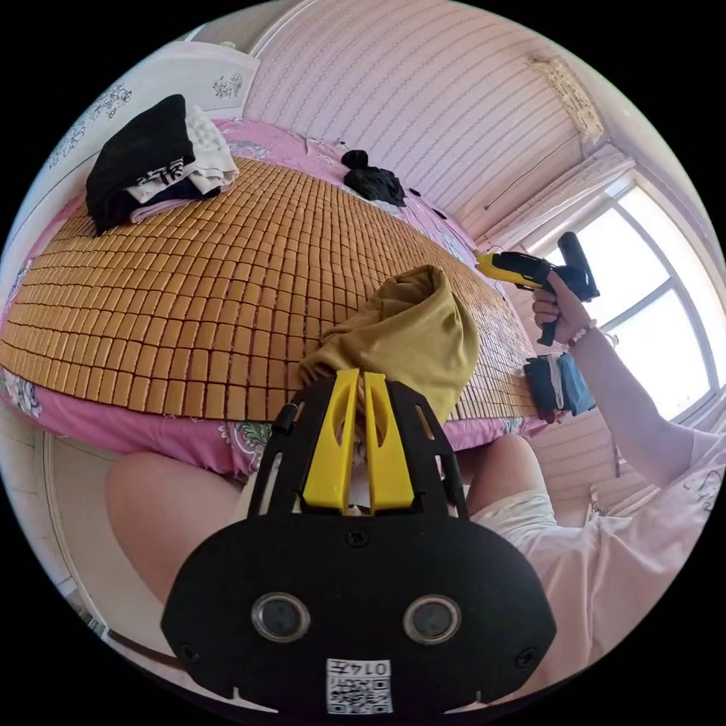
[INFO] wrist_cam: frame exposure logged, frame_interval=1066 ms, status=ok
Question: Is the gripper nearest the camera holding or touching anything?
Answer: Nothing clearly held; mustard-yellow fabric lies just beyond its tips

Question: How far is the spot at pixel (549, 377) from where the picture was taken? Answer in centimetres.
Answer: approx. 74.5cm

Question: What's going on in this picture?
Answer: A person beside a bed covered with a brown tiled mat is using black and yellow grippers, with a crumpled mustard-yellow garment in front and other clothes lying around the bed.

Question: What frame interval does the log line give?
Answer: The log line gives a frame interval of 1066 ms.

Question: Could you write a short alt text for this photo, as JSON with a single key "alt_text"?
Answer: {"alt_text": "Fisheye view of a person using hand-held grippers beside a bed with clothes on a tiled mat"}

